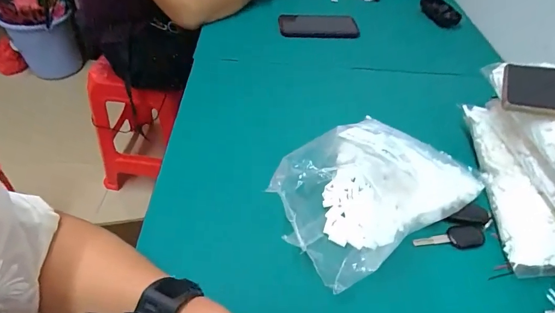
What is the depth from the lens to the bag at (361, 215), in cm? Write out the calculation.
Edge pixels: (320, 279), (472, 169)
Actual size across the line of sight ≈ 21.1 cm
Size in the image = √((472 − 320)² + (279 − 169)²) = 188 px
Focal length ≈ 360 px
Depth = focal length × actual size / size in the image = 360 × 21.1 / 188 = 40.4 cm
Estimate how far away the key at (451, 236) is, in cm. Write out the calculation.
Edge pixels: (412, 241), (485, 241)
Actual size across the line of sight ≈ 8.2 cm
Size in the image = 485 − 412 = 73 px
Depth = focal length × actual size / size in the image = 360 × 8.2 / 73 = 40.4 cm
